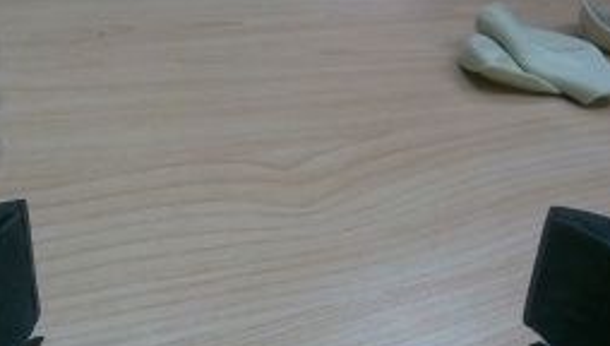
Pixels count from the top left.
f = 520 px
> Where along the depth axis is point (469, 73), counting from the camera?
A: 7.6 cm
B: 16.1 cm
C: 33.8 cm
C
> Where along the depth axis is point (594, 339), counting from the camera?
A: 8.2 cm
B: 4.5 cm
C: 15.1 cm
A
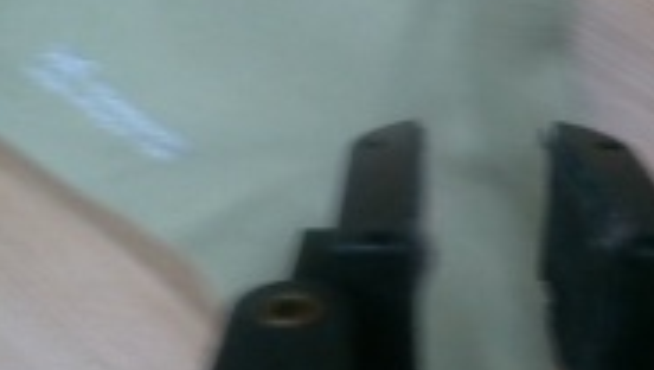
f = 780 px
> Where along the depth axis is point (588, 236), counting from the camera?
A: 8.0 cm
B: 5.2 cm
A
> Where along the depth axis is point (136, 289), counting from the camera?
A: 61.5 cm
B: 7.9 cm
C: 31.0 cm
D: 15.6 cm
D
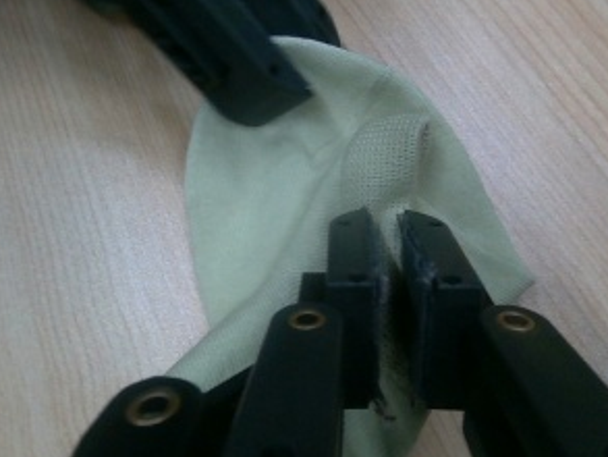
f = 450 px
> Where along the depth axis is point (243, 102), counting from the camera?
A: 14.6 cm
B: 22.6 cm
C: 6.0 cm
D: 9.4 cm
D
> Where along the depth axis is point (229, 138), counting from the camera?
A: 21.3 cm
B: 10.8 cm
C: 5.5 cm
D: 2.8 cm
B
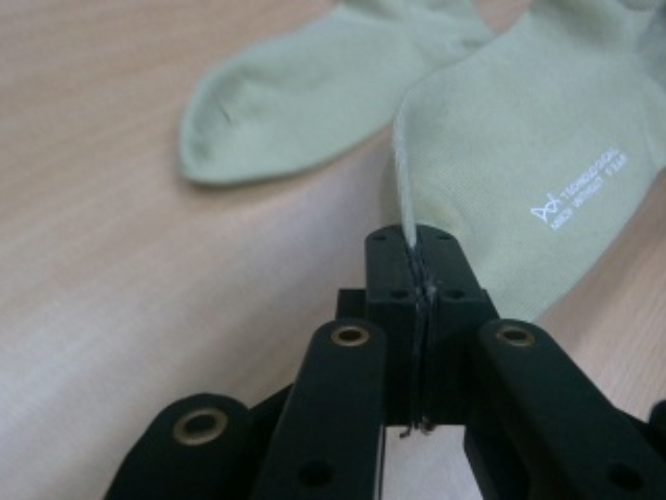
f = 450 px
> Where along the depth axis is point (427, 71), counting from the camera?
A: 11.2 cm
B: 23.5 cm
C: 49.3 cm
B
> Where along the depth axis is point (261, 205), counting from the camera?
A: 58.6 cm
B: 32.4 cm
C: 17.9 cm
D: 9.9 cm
C
